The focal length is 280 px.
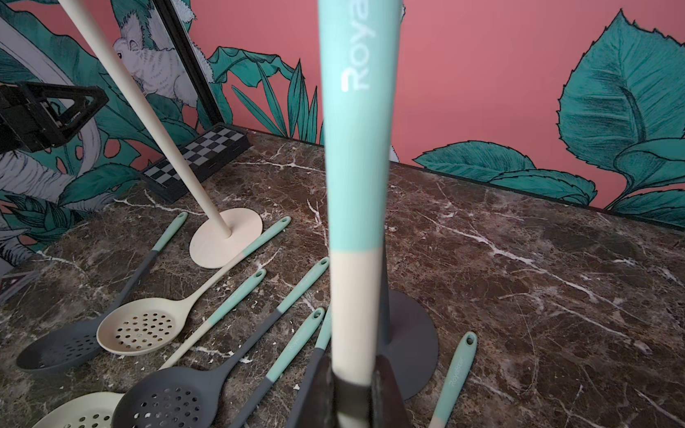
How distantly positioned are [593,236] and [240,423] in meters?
0.57

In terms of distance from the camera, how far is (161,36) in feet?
2.38

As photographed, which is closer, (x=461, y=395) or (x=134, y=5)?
(x=461, y=395)

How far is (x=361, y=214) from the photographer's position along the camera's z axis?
63 millimetres

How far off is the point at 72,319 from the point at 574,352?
746mm

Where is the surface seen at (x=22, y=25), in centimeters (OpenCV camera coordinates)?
(-59.6, -32.9, 52.6)

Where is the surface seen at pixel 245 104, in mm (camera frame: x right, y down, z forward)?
(-281, -298, 809)

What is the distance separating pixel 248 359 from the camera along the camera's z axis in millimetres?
385

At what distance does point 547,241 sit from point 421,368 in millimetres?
291

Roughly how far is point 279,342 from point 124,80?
0.36m

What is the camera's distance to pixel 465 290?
40.7 cm

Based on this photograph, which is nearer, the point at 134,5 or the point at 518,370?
the point at 518,370

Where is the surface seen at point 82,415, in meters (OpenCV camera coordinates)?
(-0.321, 0.232, 0.349)

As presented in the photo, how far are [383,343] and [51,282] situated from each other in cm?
61.9

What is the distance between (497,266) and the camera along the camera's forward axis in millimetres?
424

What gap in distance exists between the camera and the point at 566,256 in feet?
1.38

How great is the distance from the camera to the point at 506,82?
0.46 metres

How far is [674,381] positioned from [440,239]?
0.982 ft

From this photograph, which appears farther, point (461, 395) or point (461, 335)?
point (461, 335)

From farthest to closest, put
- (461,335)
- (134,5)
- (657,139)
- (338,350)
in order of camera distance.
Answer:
(134,5) → (657,139) → (461,335) → (338,350)

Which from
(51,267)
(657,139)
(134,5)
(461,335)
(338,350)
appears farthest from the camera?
(134,5)

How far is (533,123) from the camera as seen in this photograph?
18.64 inches

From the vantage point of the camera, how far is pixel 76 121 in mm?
351
